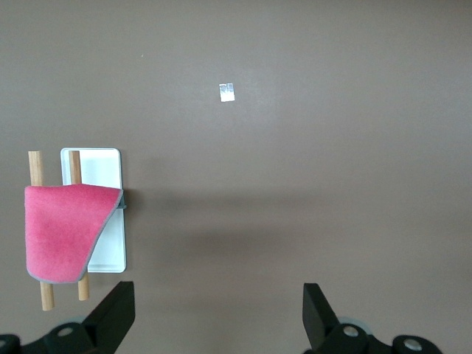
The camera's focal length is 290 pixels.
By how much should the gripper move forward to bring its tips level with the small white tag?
approximately 0.372 meters
